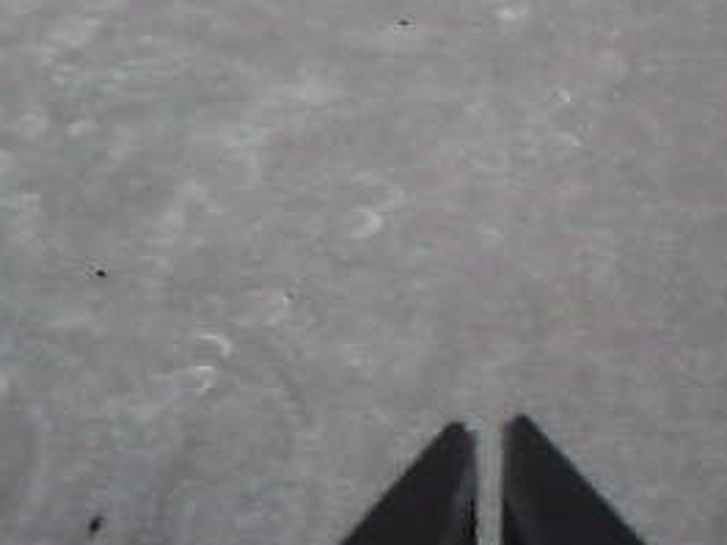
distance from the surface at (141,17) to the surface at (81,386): 7.9 inches.
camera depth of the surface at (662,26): 17.5 inches.
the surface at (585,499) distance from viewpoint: 4.1 inches.
